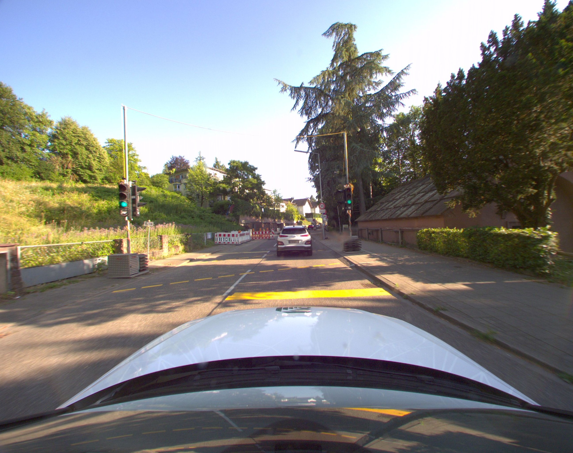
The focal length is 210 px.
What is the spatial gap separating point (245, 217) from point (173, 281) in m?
32.0

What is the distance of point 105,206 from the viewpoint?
2057cm

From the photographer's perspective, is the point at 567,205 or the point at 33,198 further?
the point at 33,198

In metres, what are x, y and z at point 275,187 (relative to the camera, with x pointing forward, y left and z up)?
(66.38, 4.53, 11.46)

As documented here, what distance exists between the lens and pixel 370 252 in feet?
33.4

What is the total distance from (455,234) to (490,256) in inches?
59.5

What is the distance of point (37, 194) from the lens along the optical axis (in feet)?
70.0

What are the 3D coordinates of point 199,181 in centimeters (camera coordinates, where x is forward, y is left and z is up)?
(4086, 1736, 817)

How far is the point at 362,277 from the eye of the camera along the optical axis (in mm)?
6248

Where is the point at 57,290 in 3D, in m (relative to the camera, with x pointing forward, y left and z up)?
(6.08, 6.62, -1.82)

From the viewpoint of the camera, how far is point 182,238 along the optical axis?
47.2 feet

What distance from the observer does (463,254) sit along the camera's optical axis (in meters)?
7.25

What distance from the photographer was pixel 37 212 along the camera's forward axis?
53.8 ft

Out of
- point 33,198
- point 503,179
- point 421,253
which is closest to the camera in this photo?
point 503,179

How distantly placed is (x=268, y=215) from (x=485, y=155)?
49.0 meters

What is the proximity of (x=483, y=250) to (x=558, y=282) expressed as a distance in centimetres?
188

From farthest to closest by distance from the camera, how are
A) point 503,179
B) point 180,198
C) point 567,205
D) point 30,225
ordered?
point 180,198 > point 30,225 > point 567,205 > point 503,179

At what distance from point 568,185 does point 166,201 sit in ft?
123

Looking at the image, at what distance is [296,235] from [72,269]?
8388mm

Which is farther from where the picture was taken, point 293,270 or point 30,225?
point 30,225

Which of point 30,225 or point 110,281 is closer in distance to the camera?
point 110,281

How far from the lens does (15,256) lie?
5582 mm

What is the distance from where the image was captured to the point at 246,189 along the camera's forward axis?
135 feet
